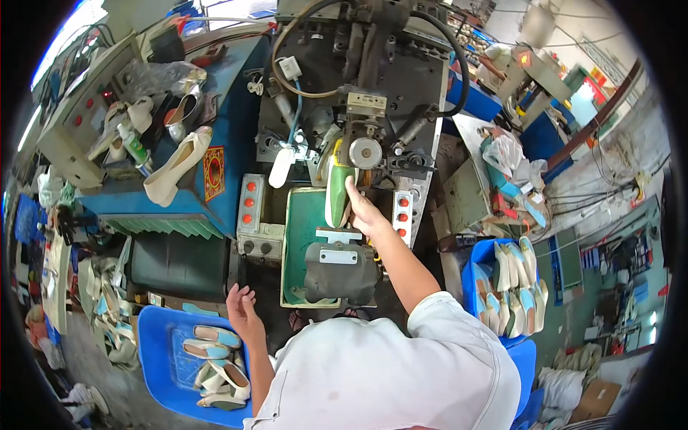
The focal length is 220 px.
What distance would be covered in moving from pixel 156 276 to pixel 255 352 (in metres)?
0.771

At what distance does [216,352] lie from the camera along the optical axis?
0.644 m

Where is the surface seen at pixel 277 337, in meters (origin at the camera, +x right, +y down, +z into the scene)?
(-0.421, 0.779, 1.243)

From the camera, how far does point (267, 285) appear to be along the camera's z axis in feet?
3.916

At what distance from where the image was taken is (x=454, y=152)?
1266 millimetres

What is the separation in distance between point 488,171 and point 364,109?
2.825 ft

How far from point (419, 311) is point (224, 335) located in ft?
2.498

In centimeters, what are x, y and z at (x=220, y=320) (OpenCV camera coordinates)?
(-47.3, 39.8, 69.1)

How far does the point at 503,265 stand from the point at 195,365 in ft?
4.992

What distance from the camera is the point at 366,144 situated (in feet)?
1.012

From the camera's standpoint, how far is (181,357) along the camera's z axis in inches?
26.89

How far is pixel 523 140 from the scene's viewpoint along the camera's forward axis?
138.2cm

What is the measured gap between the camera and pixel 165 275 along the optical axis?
753 millimetres

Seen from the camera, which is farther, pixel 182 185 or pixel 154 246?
pixel 154 246

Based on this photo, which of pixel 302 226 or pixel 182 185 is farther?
pixel 302 226

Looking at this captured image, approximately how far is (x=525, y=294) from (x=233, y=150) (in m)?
1.391

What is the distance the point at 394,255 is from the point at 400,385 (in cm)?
31.1

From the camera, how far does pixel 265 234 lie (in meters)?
0.797

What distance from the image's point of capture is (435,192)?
117.6 cm

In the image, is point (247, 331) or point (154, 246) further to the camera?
point (154, 246)

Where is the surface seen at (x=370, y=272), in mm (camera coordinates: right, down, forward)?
(70, 133, 526)
